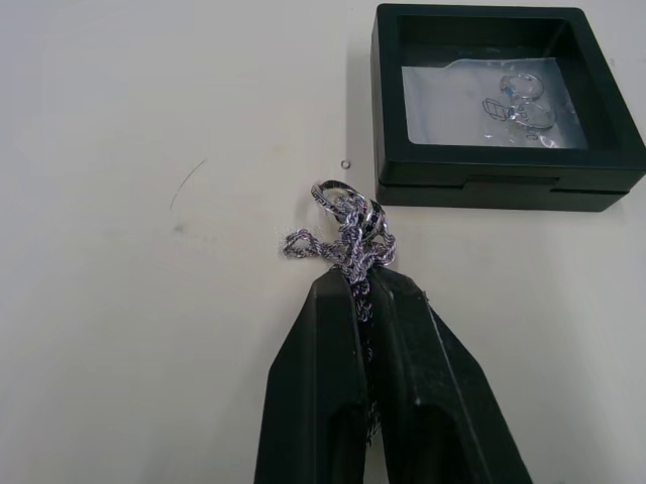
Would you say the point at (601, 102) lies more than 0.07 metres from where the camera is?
Yes
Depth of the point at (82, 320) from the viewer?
0.104 metres
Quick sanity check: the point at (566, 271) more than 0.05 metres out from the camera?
Yes
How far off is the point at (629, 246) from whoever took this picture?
0.111 metres
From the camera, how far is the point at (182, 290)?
0.106 metres
